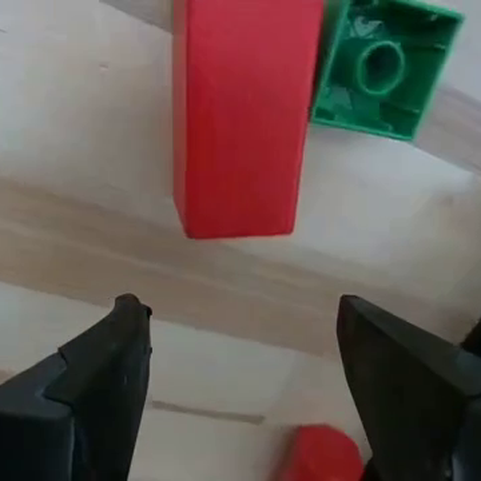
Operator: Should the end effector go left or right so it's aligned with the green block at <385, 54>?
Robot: right
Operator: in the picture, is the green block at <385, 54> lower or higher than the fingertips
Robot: higher
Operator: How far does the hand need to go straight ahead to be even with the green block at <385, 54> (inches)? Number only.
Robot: 1.5
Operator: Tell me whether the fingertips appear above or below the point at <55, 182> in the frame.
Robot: below
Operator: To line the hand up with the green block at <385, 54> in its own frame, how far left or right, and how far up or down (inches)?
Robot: right 1.7 and up 2.5
